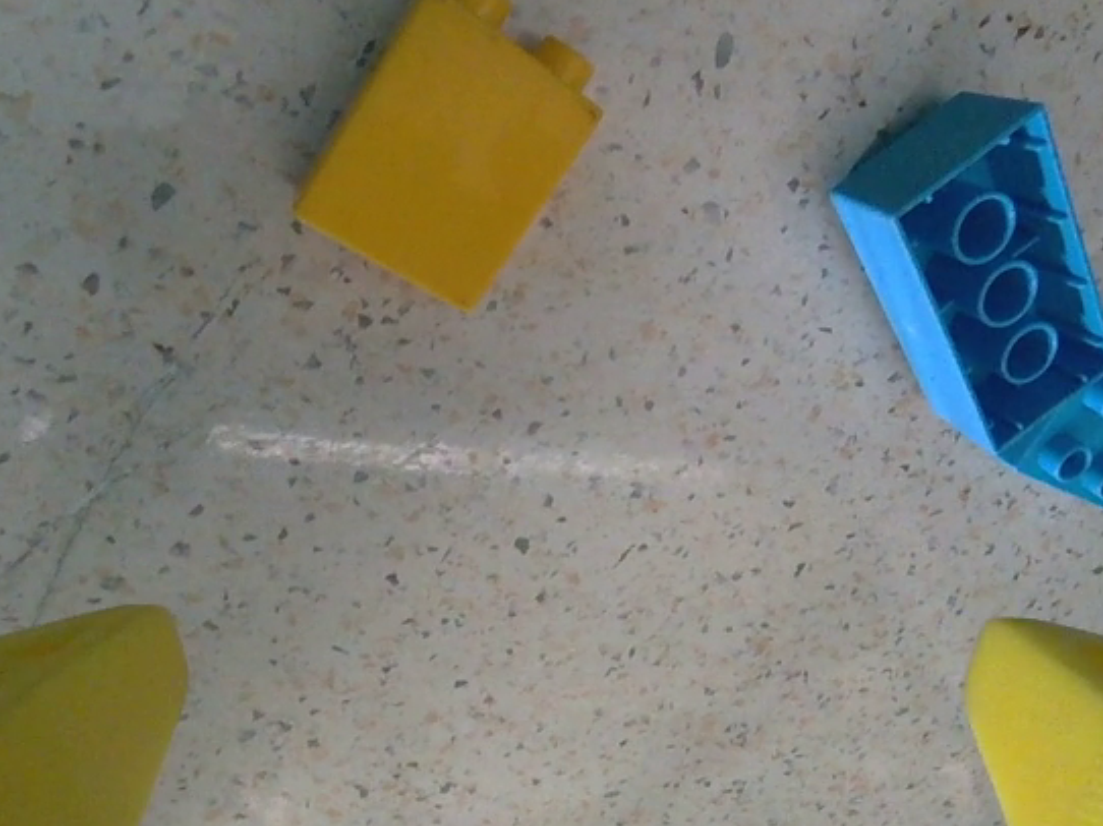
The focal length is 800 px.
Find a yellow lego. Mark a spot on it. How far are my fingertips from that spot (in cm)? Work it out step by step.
Where the fingertips would meet: at (572, 656), depth ~ 9.3 cm
Yellow lego: at (469, 123), depth ~ 11.5 cm
Ahead = object depth - fingertip depth = 11.5 - 9.3 = 2.2 cm
Right of the fingertips ~ -1.5 cm
Down from the fingertips ~ -6.9 cm
Total distance = sqrt(ahead**2 + right**2 + down**2) = sqrt(2.2**2 + (-1.5)**2 + (-6.9)**2) = 7.4 cm
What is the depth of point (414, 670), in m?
0.177
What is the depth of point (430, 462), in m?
0.156
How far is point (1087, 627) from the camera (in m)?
0.241
